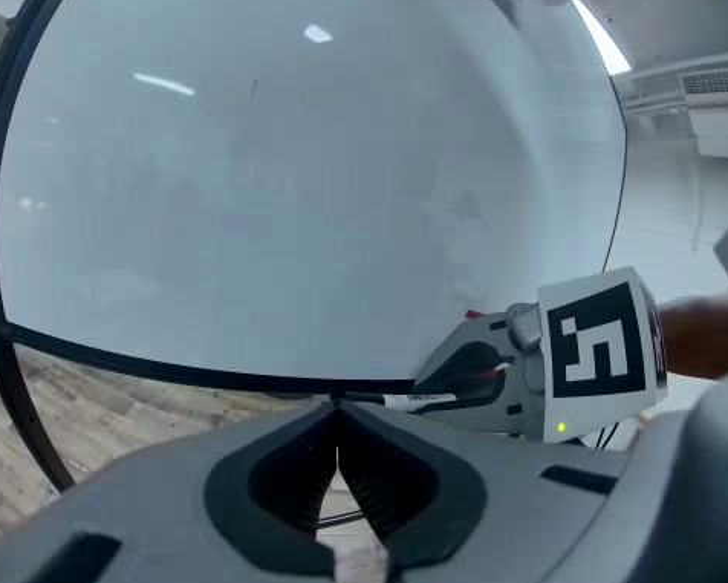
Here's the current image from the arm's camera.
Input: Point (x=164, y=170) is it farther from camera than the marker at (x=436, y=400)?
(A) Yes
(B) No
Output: B
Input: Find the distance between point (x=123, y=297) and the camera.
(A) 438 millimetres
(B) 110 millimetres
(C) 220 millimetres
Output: B
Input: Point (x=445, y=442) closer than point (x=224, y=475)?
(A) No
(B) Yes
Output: A
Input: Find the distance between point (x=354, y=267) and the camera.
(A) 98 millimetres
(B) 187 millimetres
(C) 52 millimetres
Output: B
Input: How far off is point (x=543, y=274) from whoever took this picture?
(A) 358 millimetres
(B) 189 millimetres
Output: A
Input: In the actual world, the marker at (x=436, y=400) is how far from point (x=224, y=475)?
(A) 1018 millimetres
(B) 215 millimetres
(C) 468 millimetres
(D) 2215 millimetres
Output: B
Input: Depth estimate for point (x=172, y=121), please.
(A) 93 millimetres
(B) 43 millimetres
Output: A
